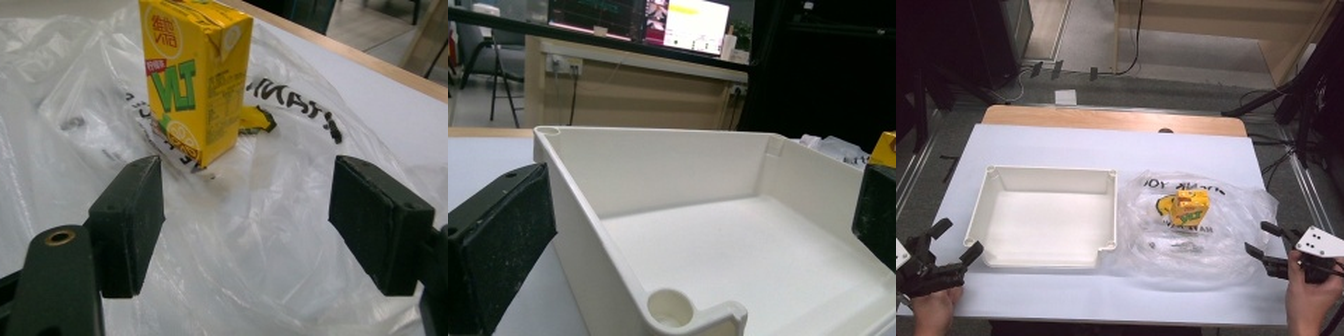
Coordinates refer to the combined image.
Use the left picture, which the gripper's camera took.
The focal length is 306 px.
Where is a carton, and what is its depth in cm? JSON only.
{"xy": [194, 77], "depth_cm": 19.2}
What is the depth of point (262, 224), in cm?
20.1
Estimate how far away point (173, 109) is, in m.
0.223
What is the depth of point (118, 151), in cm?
23.9
